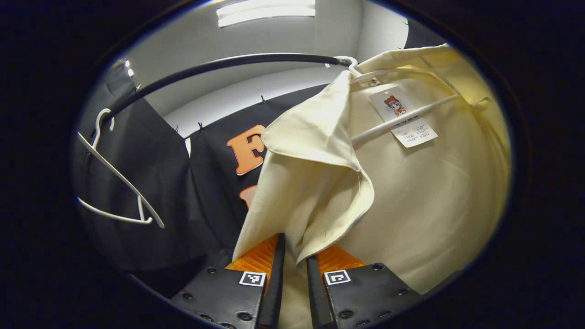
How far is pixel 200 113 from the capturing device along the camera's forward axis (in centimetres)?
117.2

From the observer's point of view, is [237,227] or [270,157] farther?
[237,227]

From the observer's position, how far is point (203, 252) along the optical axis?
55.9cm

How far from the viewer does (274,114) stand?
0.932m

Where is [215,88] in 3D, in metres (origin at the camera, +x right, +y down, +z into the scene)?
(-0.910, -1.050, 1.333)

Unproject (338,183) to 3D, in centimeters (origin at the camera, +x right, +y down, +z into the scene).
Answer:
(4.1, 1.6, 12.4)

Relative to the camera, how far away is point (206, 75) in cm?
108.7

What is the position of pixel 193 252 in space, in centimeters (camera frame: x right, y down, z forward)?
(-53.4, 52.5, 51.3)

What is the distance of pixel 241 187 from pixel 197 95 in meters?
1.463

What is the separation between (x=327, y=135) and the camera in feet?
0.377

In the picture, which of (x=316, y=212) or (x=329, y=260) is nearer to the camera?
(x=329, y=260)

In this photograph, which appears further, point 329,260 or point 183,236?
point 183,236

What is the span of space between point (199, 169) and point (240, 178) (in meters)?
0.340

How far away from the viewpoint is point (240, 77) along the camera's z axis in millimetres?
1356

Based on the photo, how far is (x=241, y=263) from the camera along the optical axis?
0.246ft

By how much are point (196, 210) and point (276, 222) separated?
841 mm

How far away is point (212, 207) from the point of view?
0.734 meters

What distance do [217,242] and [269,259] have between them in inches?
30.92

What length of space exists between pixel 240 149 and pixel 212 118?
0.591 metres

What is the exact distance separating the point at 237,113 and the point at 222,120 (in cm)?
13.7

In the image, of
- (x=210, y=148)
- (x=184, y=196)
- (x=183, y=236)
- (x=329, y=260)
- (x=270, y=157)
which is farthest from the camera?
(x=210, y=148)

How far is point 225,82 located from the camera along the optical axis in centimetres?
131.5

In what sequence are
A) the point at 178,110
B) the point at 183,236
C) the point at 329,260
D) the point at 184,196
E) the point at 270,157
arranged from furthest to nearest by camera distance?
the point at 178,110 > the point at 184,196 > the point at 183,236 > the point at 270,157 > the point at 329,260
